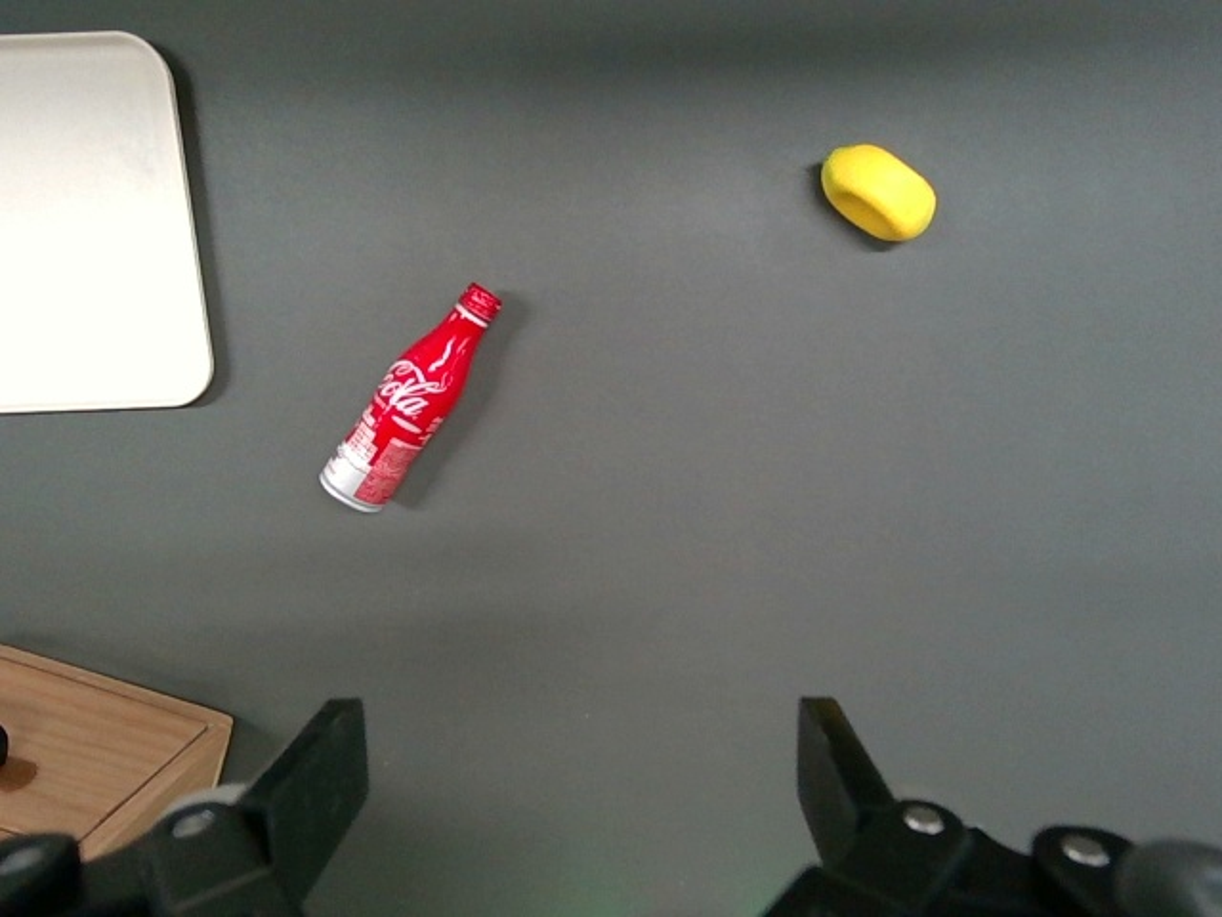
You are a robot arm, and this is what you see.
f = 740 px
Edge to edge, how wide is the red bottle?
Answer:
Around 5.3 cm, I'd say.
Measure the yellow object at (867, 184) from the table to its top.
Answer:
It stands 5.5 cm high.
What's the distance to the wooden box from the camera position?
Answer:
53.5 cm or so.
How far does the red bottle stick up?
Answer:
It stands 5.7 cm high.
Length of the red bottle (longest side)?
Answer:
Best guess, 18.6 cm.
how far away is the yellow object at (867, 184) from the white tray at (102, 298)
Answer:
approx 57.5 cm
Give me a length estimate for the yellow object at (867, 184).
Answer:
close to 8.5 cm
